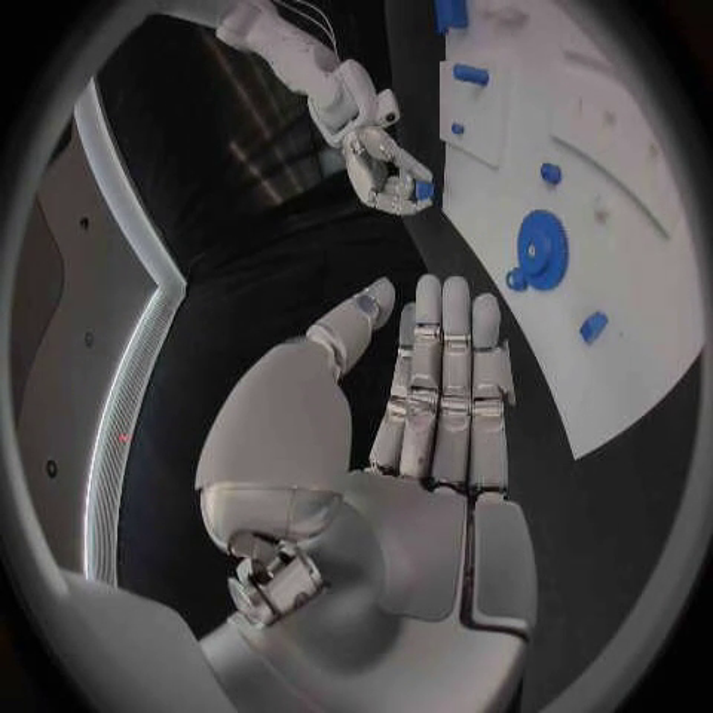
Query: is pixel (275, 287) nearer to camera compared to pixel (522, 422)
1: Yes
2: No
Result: 2
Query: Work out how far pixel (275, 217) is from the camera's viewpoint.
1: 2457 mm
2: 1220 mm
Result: 2
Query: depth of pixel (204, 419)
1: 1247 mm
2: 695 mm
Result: 2
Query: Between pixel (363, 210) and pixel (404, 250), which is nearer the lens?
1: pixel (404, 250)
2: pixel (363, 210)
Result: 1
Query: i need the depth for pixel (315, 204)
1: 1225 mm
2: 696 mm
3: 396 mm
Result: 1
